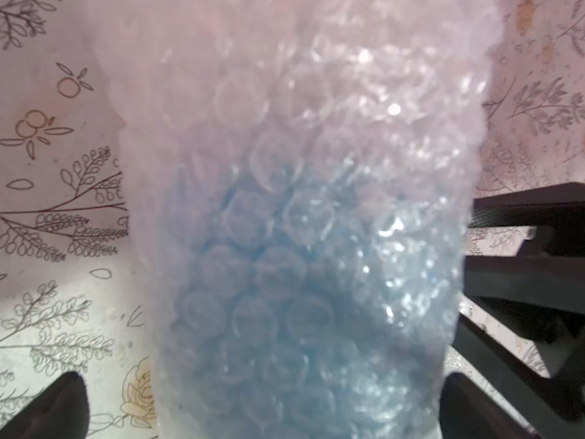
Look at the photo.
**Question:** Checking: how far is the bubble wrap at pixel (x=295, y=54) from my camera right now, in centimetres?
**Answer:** Estimated at 6 cm.

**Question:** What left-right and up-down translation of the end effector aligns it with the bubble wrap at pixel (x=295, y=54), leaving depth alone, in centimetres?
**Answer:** 0 cm to the right and 8 cm up, roughly.

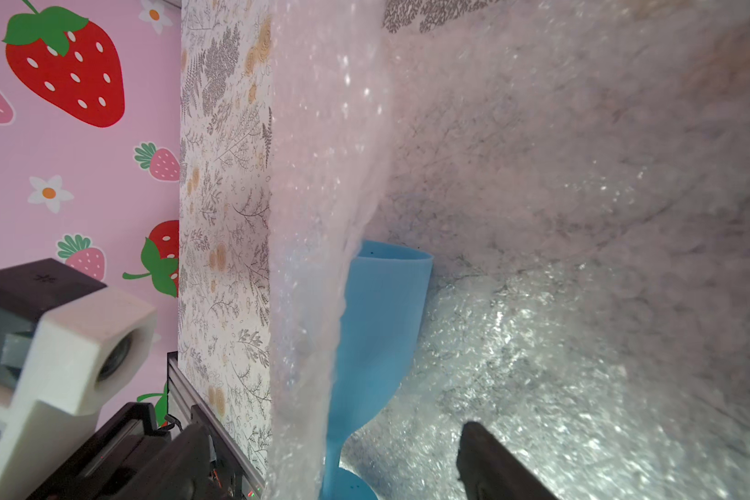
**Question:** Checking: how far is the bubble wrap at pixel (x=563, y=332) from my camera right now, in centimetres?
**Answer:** Estimated at 14 cm.

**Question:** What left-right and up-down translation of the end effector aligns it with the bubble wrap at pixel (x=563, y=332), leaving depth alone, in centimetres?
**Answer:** 10 cm to the right and 0 cm up, roughly.

